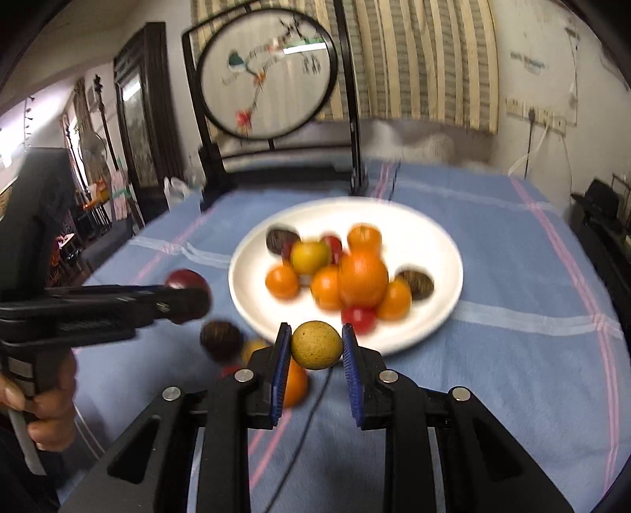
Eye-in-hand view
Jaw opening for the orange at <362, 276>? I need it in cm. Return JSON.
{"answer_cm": 3.9}
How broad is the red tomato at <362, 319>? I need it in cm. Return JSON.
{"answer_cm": 2.9}
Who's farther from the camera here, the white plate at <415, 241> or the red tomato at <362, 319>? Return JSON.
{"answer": "white plate"}
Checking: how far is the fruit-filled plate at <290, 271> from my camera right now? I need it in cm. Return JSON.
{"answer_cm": 24.0}
